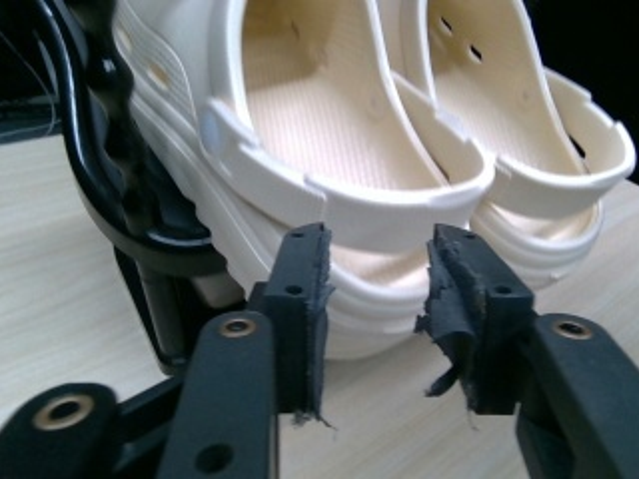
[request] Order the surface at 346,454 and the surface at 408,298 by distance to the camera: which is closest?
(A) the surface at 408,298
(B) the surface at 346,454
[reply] A
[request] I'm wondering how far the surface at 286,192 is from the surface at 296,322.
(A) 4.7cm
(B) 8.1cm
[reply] B
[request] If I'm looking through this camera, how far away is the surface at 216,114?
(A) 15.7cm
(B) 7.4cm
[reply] A
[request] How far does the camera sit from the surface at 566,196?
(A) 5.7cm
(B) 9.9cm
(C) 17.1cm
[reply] C
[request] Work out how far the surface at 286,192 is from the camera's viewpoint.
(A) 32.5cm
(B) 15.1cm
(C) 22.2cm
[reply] B
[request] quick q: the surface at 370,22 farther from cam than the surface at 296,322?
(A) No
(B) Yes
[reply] B
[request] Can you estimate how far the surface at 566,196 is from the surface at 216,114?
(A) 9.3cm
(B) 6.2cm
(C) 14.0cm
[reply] C
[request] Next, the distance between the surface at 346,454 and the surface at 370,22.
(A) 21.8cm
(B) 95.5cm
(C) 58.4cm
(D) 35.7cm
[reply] A
